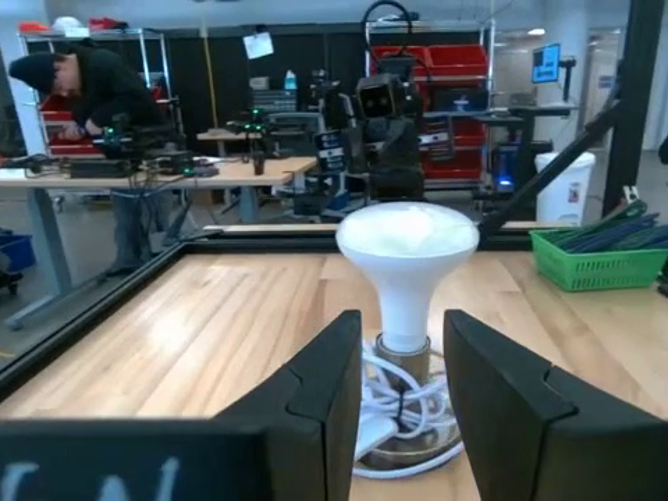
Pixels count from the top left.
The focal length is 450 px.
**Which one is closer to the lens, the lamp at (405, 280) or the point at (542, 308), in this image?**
lamp at (405, 280)

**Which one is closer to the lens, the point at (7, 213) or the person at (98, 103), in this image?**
person at (98, 103)

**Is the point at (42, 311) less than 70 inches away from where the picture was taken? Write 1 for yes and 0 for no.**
0

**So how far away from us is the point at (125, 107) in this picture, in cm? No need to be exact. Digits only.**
262

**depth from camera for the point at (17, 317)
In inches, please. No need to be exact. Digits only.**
104

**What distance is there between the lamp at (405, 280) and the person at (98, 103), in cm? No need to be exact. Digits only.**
277

